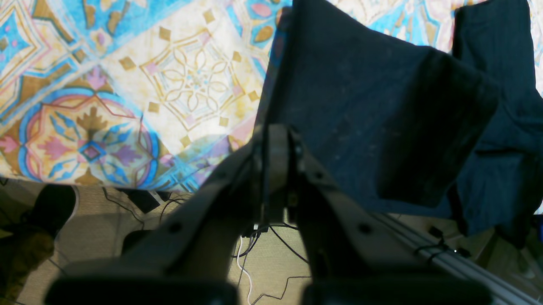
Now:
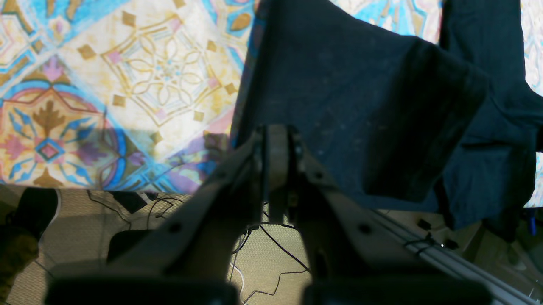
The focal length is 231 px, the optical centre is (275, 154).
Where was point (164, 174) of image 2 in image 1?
[191, 175]
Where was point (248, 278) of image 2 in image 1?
[256, 281]
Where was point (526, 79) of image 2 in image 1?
[536, 88]
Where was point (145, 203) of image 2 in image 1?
[158, 204]
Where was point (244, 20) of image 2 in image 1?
[267, 32]
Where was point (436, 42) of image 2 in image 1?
[449, 51]
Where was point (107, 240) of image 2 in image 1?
[121, 239]
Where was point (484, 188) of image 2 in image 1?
[497, 194]
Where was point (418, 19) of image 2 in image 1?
[431, 29]
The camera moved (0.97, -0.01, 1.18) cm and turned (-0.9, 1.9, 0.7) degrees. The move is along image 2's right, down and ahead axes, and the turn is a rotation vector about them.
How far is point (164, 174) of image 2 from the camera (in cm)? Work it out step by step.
Same point in image 1: (191, 175)
Lens distortion: small
With the camera's turn undone = (191, 175) rotated by (0.9, -1.9, -0.7) degrees = (183, 173)
Disparity in x = 183 - 164 = 19 px
Pixels from centre = 183 - 275 = -92 px
Depth = (focal length * move right - pixels from centre * move ahead) / disparity = (231 * 0.97 - (-92) * 1.18) / 19 = (224.07 - (-108.56)) / 19 = 332.63 / 19 = 17.5 cm
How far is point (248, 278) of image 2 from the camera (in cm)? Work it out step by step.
Same point in image 1: (256, 281)
Lens distortion: small
With the camera's turn undone = (256, 281) rotated by (0.9, -1.9, -0.7) degrees = (250, 277)
Disparity in x = 250 - 248 = 2 px, too small to triangulate
Depth: about 128.2 cm
